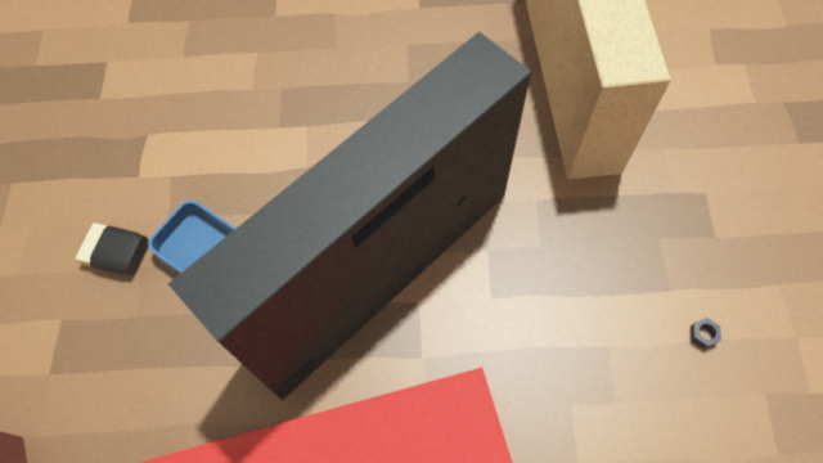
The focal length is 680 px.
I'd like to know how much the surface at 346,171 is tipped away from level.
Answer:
0°
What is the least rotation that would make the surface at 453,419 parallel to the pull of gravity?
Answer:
90°
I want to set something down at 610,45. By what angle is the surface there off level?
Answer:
0°
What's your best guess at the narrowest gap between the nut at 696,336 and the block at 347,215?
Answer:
0.117 m
